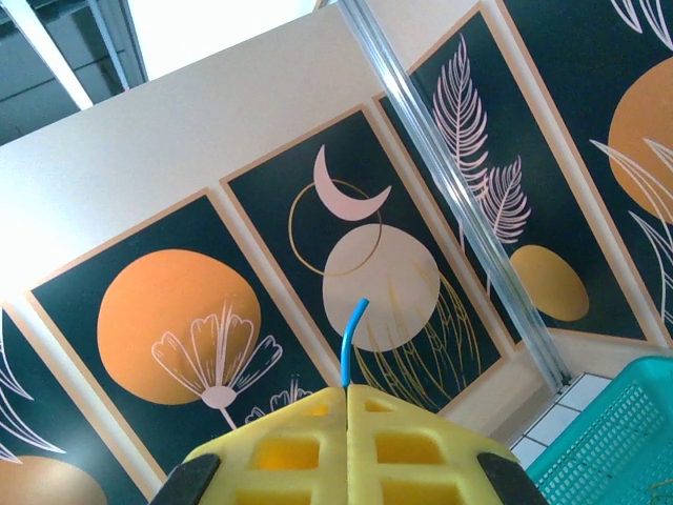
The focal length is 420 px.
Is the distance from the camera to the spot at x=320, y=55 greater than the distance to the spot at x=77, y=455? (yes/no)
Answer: Yes.
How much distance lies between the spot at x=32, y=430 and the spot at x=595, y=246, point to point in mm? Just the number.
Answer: 940
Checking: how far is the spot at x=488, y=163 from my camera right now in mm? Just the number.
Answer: 779
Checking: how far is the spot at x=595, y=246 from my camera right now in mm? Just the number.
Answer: 682
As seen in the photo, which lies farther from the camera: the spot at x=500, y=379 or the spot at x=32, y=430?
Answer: spot at x=500, y=379
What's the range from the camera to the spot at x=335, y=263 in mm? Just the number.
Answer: 801
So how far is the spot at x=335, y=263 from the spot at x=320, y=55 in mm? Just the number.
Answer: 406
